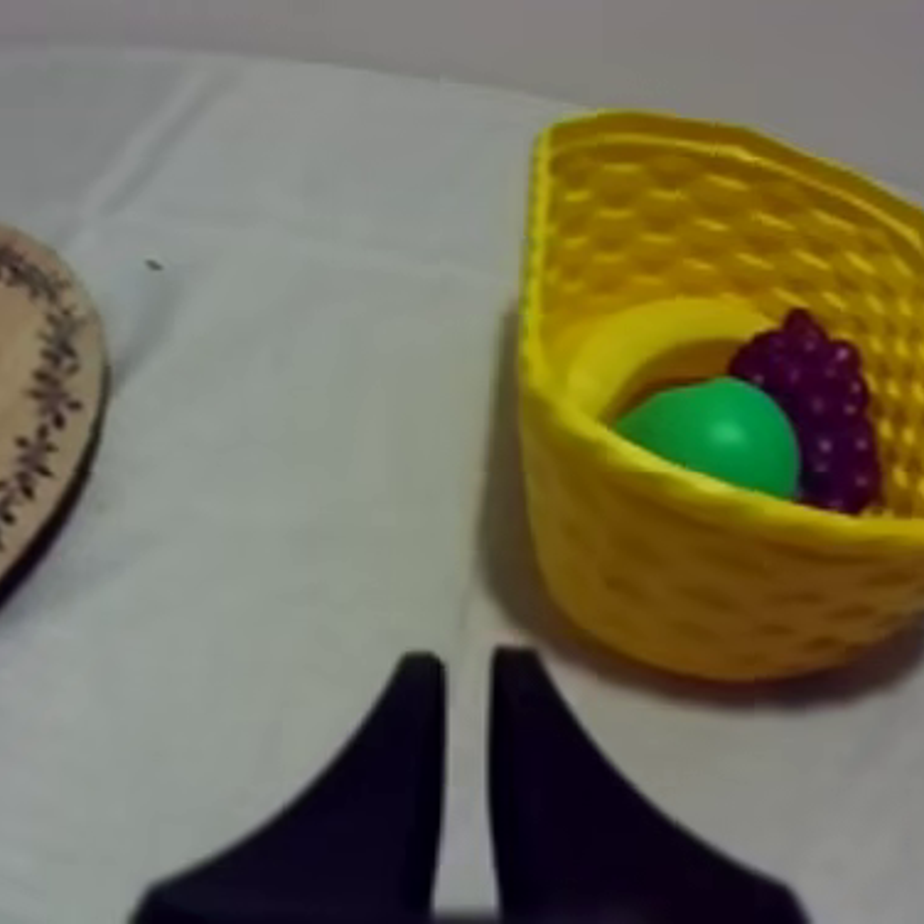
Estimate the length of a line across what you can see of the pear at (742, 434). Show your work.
Actual size ≈ 5.8 cm
Edges: (647, 401), (797, 454)
Size in the image = sqrt((797 - 647)^2 + (454 - 401)^2) = 159 px
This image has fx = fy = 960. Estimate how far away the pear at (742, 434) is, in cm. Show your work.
Depth = focal length * actual size / size in the image = 960 * 5.8 / 159 = 35.0 cm
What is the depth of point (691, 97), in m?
0.593
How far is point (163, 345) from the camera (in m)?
0.392
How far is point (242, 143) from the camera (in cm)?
51.1
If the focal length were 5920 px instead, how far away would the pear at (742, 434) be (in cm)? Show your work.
Depth = focal length * actual size / size in the image = 5920 * 5.8 / 159 = 215.9 cm
